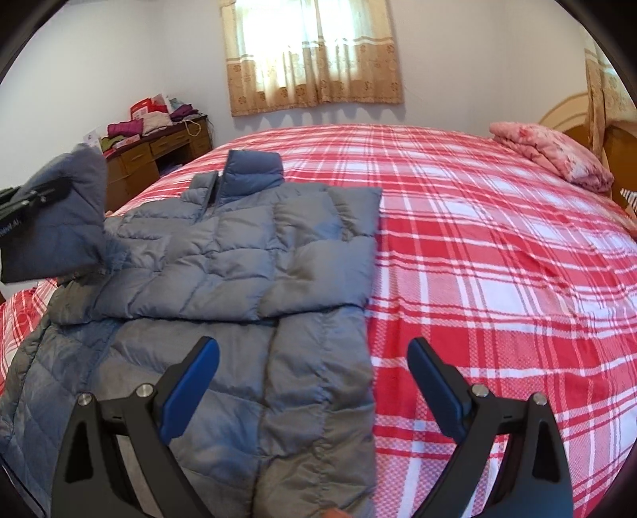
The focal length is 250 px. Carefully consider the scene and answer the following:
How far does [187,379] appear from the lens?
77mm

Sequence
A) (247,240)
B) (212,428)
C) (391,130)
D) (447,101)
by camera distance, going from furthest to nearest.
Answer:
(447,101)
(391,130)
(247,240)
(212,428)

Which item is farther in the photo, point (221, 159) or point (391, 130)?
point (391, 130)

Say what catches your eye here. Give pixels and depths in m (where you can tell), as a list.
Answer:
- red-and-white plaid bed (478, 247): 0.235 m
- wooden desk (159, 152): 1.505 m
- curtained window (315, 56)
- pink folded quilt (553, 155)
- grey quilted puffer jacket (239, 255): 0.215 m

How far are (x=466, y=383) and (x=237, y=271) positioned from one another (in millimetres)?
185

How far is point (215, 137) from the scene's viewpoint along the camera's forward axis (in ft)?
6.816

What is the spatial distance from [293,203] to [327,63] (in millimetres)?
1970

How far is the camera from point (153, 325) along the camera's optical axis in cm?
17.0

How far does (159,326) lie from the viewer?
17.0cm

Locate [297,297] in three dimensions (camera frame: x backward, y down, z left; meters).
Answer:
(-0.169, 0.017, 0.009)

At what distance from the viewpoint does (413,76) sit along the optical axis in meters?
1.355

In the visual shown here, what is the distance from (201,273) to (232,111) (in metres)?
2.287

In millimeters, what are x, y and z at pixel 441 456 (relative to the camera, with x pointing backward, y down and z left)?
(-95, 106, -75)

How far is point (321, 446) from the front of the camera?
10.1 cm

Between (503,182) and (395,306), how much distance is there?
46.3 centimetres

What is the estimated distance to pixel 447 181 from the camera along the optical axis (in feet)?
1.281

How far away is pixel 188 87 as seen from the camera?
5.620 ft

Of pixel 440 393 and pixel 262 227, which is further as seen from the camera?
pixel 262 227
